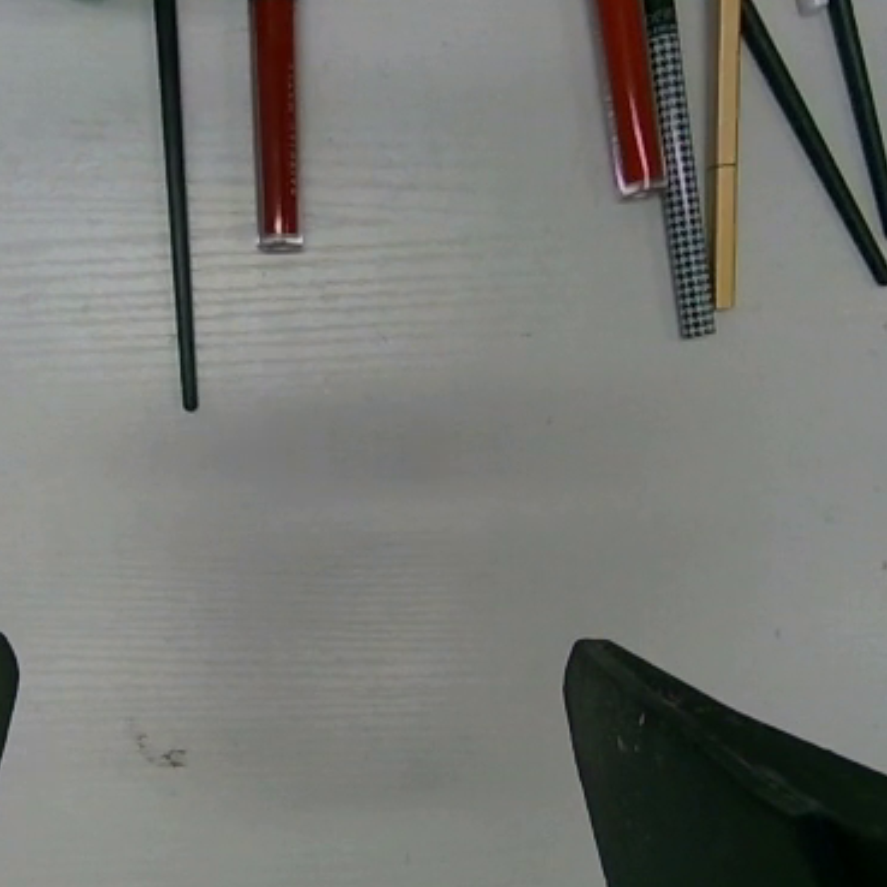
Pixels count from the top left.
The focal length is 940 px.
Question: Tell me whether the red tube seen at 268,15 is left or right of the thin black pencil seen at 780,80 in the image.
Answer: Left.

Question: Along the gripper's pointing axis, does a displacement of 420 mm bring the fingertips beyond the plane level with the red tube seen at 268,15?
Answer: Yes.

